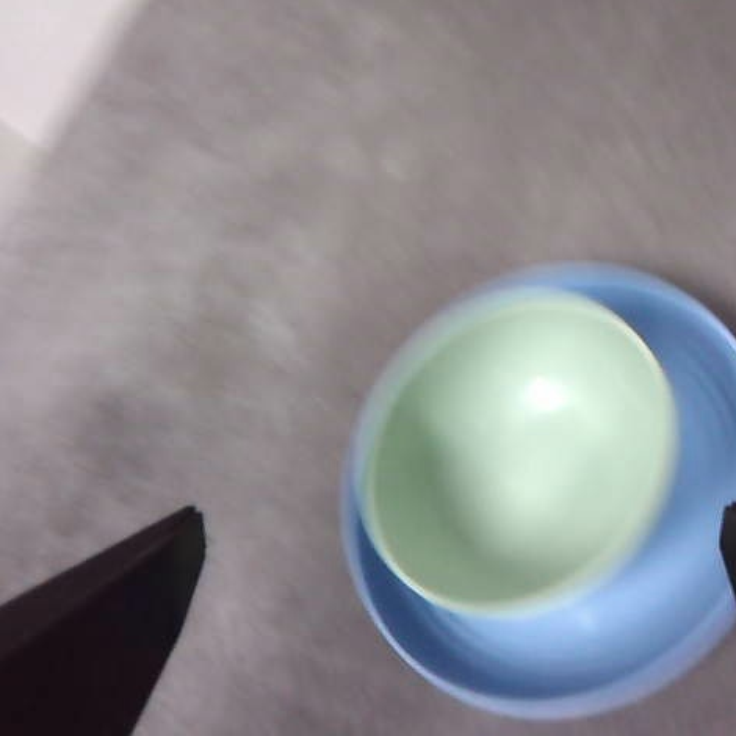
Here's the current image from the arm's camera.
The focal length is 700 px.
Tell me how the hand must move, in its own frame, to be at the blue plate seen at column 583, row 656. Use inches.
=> 2.0 right, 6.1 down and 5.1 forward
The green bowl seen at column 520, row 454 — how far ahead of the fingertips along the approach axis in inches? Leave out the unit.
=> 8.0
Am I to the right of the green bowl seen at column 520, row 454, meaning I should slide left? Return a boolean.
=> false
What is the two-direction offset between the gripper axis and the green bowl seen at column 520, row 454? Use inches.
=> 1.1 right and 3.9 down
